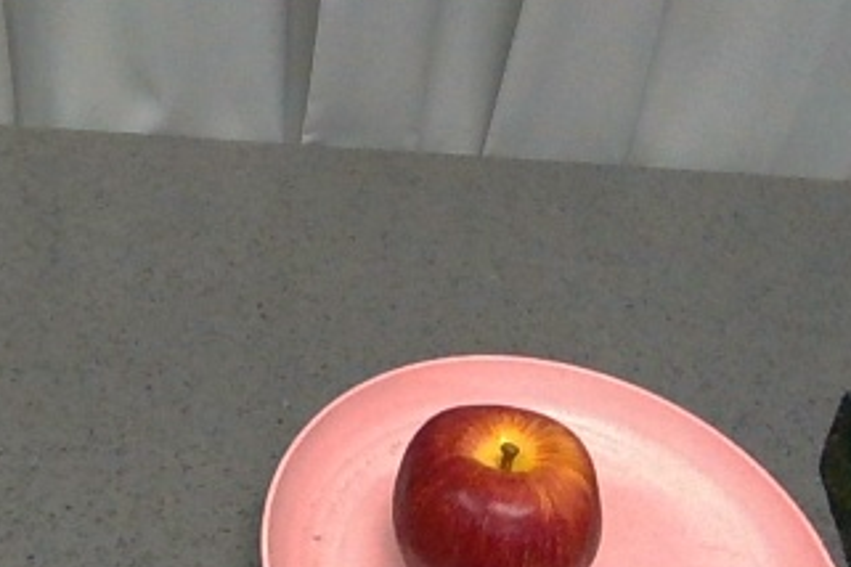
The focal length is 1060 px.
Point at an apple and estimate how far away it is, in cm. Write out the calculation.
Position in the image: (494, 499)
Endpoints: (393, 519), (600, 519)
Size in pixels = 600 − 393 = 207 px
Actual size ≈ 7.5 cm
Distance from the camera = focal length × actual size ÷ size in pixels = 1060 × 7.5 ÷ 207 = 38.4 cm
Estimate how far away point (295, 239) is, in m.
0.635
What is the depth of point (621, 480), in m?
0.474
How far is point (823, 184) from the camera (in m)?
0.738
